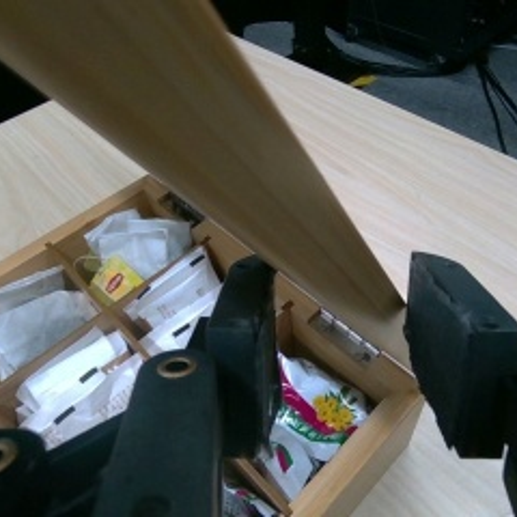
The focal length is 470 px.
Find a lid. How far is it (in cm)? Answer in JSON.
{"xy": [134, 61], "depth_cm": 4.1}
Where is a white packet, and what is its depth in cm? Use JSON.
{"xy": [44, 283], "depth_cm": 27.3}
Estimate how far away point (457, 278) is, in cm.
8.9
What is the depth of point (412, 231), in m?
0.375
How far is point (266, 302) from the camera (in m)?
0.082
